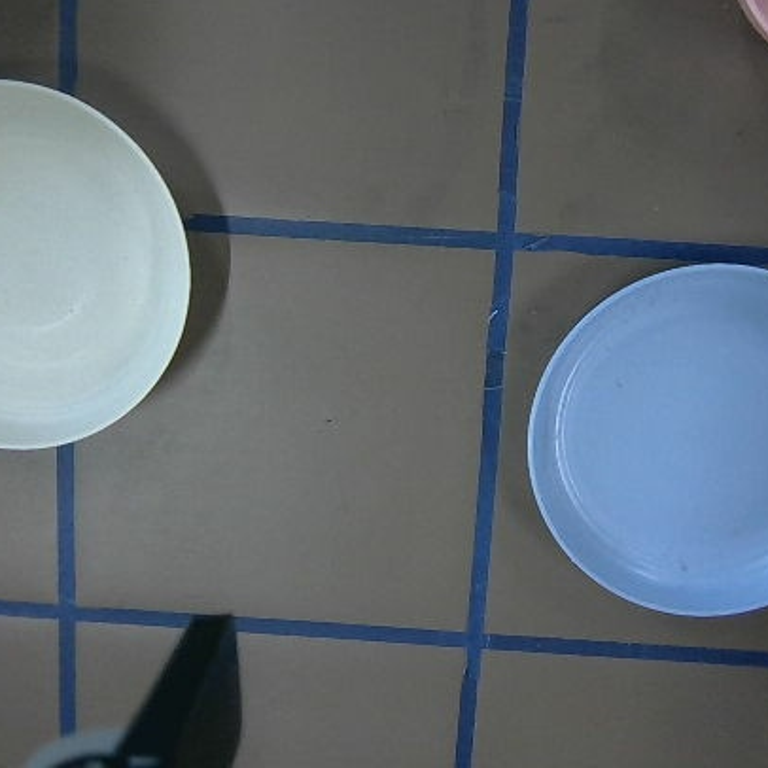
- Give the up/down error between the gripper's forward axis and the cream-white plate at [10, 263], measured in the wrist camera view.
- up by 5.3 cm
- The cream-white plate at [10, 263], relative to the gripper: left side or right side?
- left
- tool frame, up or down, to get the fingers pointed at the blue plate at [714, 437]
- down
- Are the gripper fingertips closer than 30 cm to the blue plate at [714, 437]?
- no
